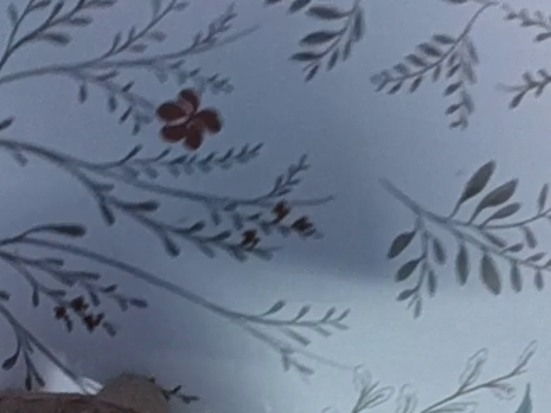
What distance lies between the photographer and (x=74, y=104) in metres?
0.109

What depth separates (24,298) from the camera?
0.117 metres

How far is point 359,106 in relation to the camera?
11.5 centimetres

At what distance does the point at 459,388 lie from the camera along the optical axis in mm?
133

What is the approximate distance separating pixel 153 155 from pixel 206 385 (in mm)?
65

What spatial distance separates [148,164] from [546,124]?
10.9 cm

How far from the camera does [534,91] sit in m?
0.118

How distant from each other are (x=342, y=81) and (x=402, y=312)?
64 millimetres

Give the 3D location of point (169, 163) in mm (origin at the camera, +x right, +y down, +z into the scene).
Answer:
(-26, -11, 114)

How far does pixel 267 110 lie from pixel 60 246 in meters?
0.064

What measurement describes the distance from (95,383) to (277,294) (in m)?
0.059

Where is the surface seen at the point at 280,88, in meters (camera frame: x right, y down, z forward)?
(0.001, -0.029, 0.113)

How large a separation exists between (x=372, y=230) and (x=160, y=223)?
0.177 feet

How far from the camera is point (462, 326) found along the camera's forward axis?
0.422 ft

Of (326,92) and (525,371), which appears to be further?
(525,371)

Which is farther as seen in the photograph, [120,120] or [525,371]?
[525,371]

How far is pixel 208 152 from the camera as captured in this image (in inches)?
4.49

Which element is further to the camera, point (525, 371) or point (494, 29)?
point (525, 371)

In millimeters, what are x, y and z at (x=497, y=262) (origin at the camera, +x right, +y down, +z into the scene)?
(64, 16, 126)

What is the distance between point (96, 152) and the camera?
0.112 m

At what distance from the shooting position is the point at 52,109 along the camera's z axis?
10.9 cm
